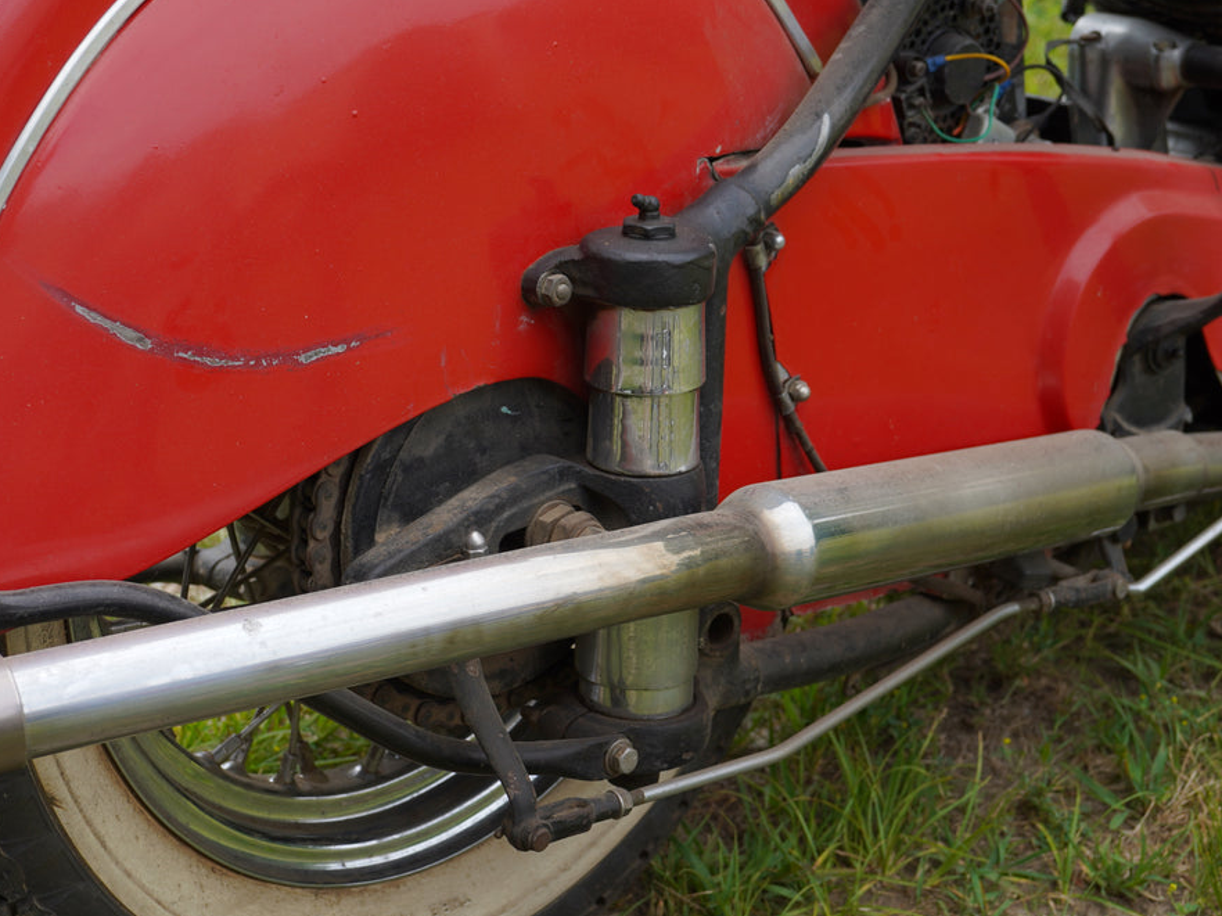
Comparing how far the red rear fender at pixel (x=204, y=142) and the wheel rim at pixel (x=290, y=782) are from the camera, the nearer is the red rear fender.
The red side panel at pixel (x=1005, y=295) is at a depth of 1.68 metres.
